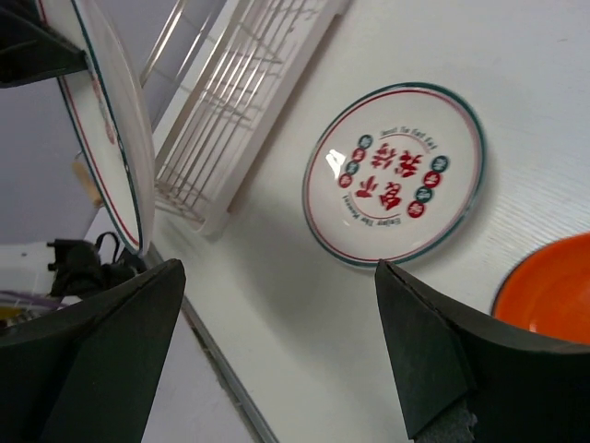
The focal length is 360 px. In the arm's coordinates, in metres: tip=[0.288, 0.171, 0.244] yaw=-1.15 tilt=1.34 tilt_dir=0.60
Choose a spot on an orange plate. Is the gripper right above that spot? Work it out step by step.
Orange plate: at (544, 297)
Where the gripper would land: (445, 326)
Gap right in the image ~ 0.079 m
Gap up in the image ~ 0.013 m
Image right, in the arm's axes = (cos(yaw), sin(yaw)) = (cos(-1.15), sin(-1.15)) = (0.408, -0.913)
Image up, in the arm's axes = (-sin(yaw), cos(yaw)) = (0.913, 0.408)
Move = gap right * image right + gap up * image up = 0.079 * (0.408, -0.913) + 0.013 * (0.913, 0.408) = (0.044, -0.067) m
Goal = tip + move = (0.288, 0.171) + (0.044, -0.067) = (0.332, 0.104) m
Length of the move = sqrt(0.044**2 + (-0.067)**2) = 0.080 m
Lined up (within 0.02 m)? 0.080 >= 0.02, so no
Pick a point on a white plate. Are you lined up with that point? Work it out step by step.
White plate: at (392, 182)
Where the gripper would land: (445, 326)
Gap right in the image ~ -0.027 m
Gap up in the image ~ 0.147 m
Image right, in the arm's axes = (cos(yaw), sin(yaw)) = (cos(-1.15), sin(-1.15)) = (0.408, -0.913)
Image up, in the arm's axes = (-sin(yaw), cos(yaw)) = (0.913, 0.408)
Move = gap right * image right + gap up * image up = -0.027 * (0.408, -0.913) + 0.147 * (0.913, 0.408) = (0.123, 0.085) m
Goal = tip + move = (0.288, 0.171) + (0.123, 0.085) = (0.411, 0.256) m
Length of the move = sqrt(0.123**2 + 0.085**2) = 0.150 m
Lined up (within 0.02 m)? 0.150 >= 0.02, so no
